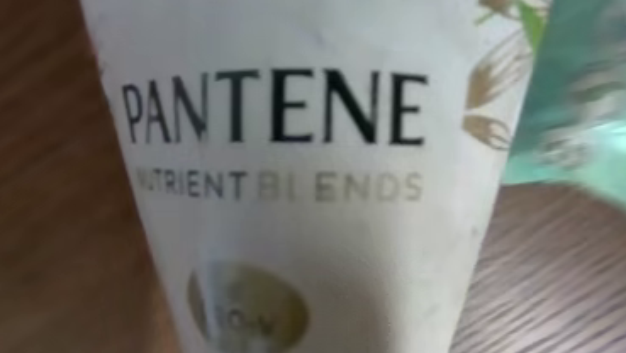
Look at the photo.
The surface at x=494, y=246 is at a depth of 18 centimeters.
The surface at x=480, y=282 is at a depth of 18 centimeters.
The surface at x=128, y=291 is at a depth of 16 centimeters.
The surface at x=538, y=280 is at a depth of 19 centimeters.
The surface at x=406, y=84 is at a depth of 5 centimeters.
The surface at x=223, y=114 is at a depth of 5 centimeters.
